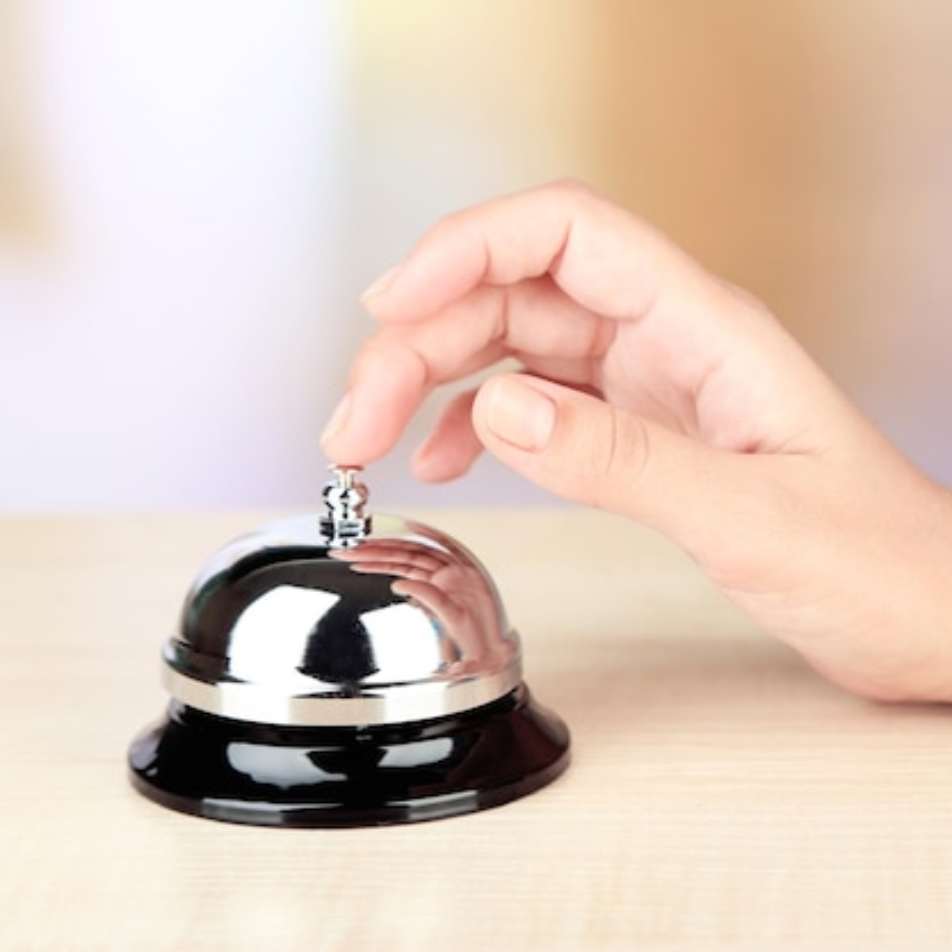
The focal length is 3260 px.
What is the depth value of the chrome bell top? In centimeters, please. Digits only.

63.0

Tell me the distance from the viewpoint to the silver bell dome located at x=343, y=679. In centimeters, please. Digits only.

62.7

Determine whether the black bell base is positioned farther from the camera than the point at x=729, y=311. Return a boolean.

false

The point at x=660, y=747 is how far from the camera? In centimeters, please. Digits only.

67.1

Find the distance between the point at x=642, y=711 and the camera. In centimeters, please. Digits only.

70.1

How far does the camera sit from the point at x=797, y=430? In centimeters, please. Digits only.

71.5

